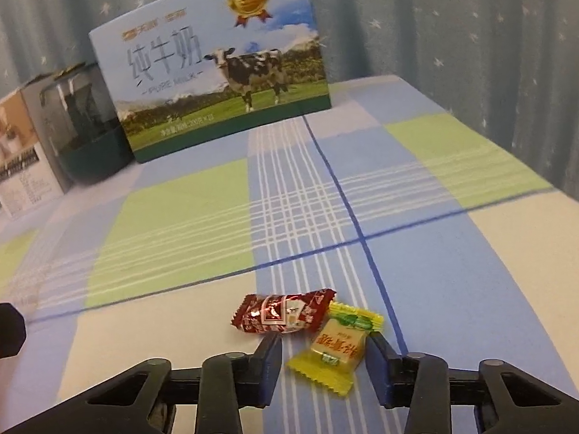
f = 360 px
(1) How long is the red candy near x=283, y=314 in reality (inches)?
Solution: 2.1 inches
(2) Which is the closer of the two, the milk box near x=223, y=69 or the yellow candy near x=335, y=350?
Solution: The yellow candy
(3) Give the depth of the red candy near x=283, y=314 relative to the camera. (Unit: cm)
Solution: 18.2 centimetres
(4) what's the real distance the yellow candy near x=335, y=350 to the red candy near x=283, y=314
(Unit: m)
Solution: 0.034 metres
